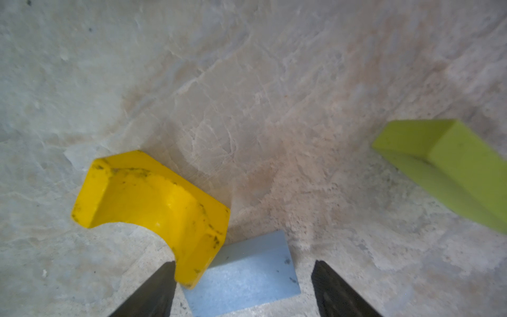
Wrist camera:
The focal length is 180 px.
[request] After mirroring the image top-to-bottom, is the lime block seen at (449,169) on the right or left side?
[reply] right
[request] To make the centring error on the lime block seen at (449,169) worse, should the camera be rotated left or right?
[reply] left
